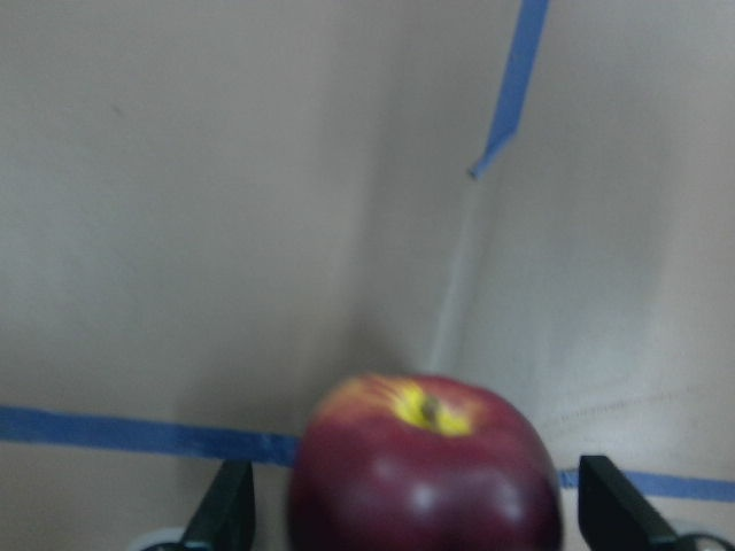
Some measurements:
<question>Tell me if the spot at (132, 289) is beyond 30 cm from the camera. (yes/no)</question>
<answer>no</answer>
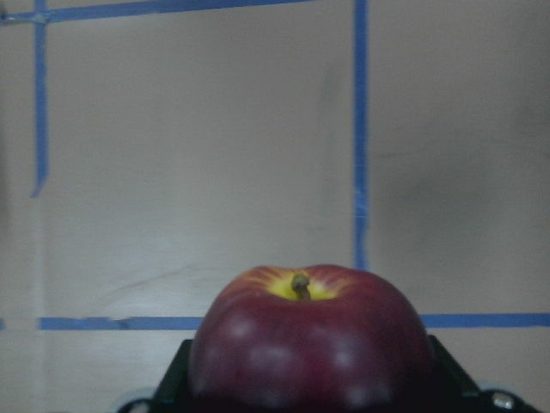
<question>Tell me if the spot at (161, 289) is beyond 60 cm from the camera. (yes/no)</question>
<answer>no</answer>
